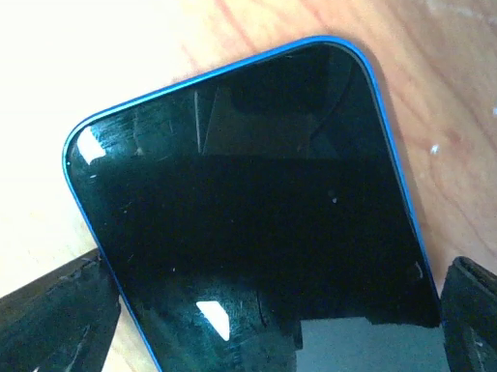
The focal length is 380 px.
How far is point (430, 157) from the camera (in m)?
0.09
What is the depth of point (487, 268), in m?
0.10
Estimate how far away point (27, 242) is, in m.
0.10
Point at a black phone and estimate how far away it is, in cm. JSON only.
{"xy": [242, 193], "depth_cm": 9.0}
